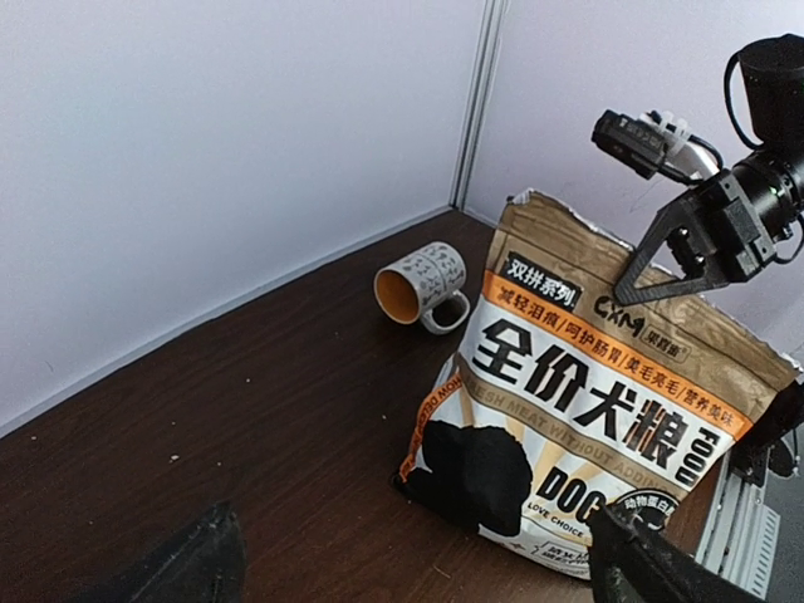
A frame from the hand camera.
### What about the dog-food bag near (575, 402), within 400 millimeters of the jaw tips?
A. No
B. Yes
B

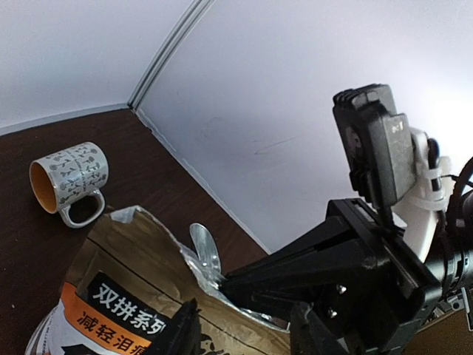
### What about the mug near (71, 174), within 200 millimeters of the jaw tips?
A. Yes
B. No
B

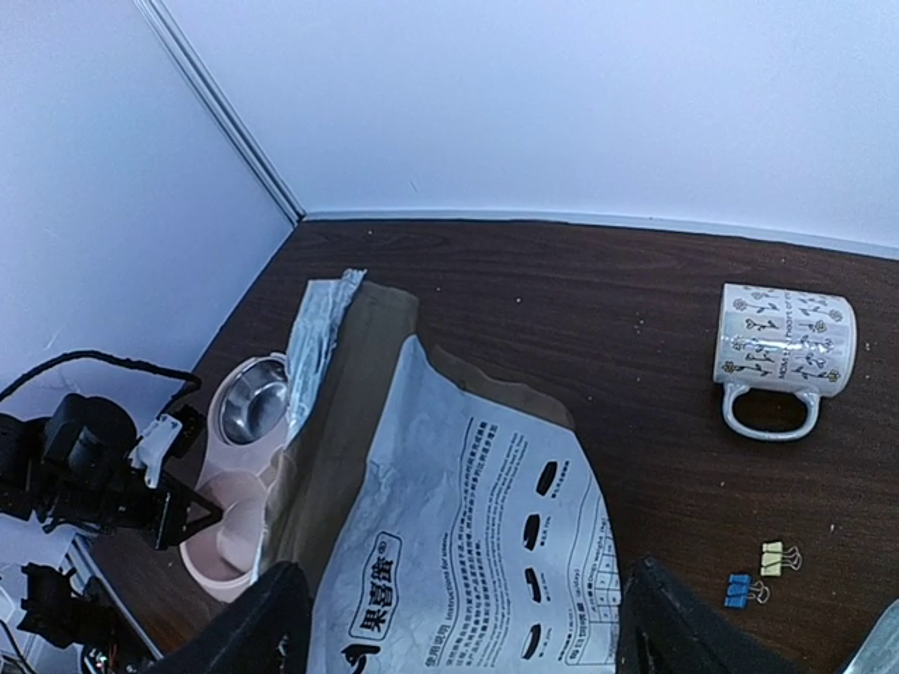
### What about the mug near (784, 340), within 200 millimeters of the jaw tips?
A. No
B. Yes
A

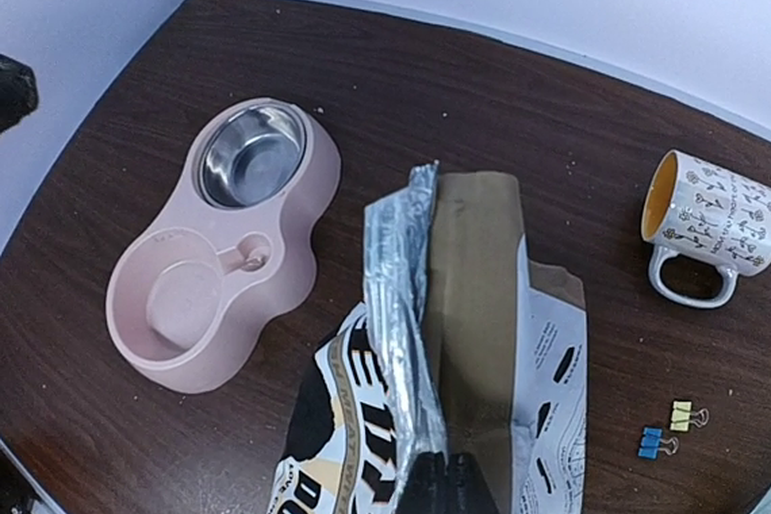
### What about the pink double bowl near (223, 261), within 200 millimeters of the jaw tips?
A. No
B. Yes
A

